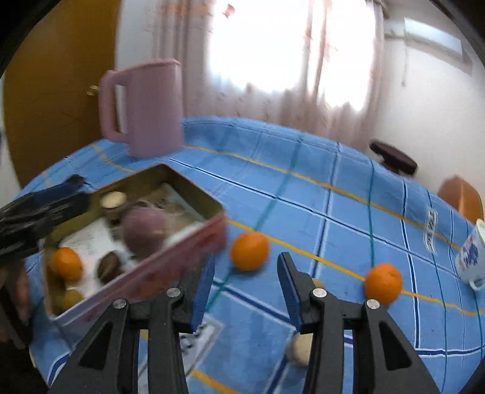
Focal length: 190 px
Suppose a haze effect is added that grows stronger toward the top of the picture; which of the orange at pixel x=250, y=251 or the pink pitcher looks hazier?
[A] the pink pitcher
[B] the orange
A
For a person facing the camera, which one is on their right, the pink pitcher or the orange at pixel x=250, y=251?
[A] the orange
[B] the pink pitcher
B
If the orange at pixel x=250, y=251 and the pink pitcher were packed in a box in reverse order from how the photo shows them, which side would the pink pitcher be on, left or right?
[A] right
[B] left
A
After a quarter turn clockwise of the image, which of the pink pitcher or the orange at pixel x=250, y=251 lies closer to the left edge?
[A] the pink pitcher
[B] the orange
B
